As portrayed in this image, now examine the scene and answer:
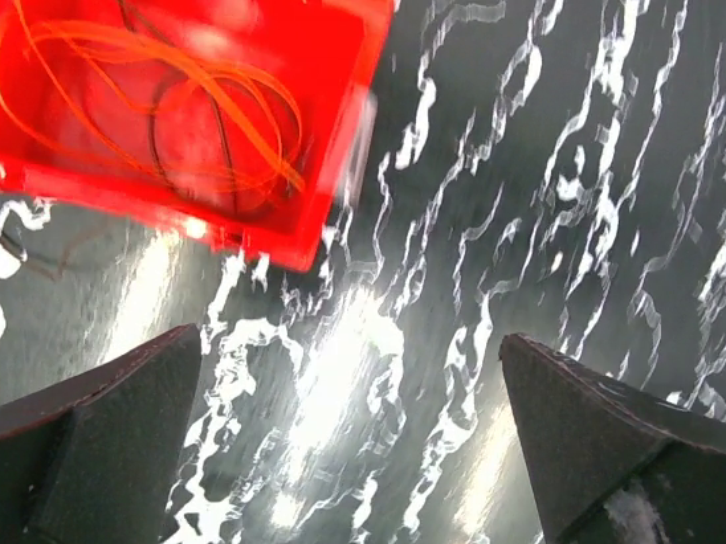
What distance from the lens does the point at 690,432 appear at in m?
0.077

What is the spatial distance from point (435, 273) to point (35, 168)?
0.216 meters

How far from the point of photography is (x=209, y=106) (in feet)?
0.937

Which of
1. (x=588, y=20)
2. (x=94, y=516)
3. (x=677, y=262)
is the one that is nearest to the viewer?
(x=94, y=516)

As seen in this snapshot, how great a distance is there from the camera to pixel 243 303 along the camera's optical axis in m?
0.300

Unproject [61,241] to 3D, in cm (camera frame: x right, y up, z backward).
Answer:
(-16.4, 1.7, -27.8)

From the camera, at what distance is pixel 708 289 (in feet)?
1.188

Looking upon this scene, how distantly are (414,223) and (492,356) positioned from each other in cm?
10.1

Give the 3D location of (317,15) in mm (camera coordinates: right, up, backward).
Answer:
(-20, 113, -227)

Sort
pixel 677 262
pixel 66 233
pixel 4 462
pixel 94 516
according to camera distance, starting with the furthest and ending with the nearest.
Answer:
pixel 677 262, pixel 66 233, pixel 94 516, pixel 4 462

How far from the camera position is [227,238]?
0.733ft

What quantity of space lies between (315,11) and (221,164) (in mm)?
102

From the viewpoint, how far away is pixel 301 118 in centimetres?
29.4

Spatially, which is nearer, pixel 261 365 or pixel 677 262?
pixel 261 365

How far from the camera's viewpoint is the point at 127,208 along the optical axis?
0.210 meters

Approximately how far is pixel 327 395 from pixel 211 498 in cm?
9.1

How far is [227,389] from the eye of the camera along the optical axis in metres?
0.301

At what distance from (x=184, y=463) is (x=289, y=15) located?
249mm

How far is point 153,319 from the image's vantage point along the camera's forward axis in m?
0.290

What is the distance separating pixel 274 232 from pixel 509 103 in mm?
185

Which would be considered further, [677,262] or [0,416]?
[677,262]

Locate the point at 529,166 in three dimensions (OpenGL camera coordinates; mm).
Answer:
(106, 68, -329)

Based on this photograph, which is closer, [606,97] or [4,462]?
[4,462]
